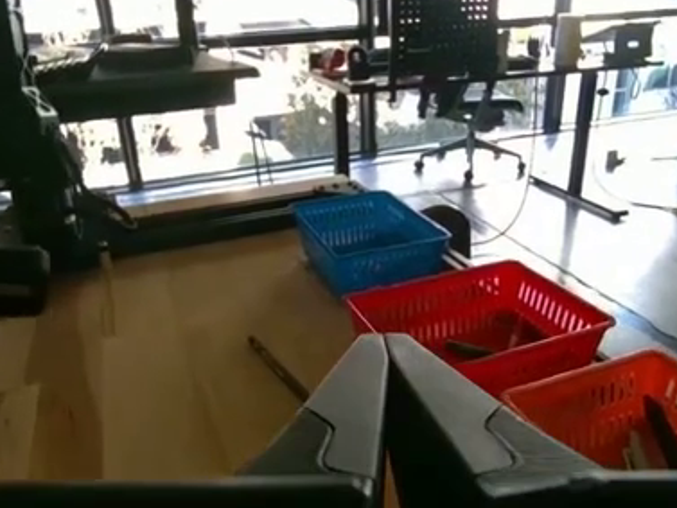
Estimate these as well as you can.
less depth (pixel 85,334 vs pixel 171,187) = pixel 85,334
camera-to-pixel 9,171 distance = 57.6cm
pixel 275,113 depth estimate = 351.3cm
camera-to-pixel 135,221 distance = 66.9cm
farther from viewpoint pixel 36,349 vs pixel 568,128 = pixel 568,128
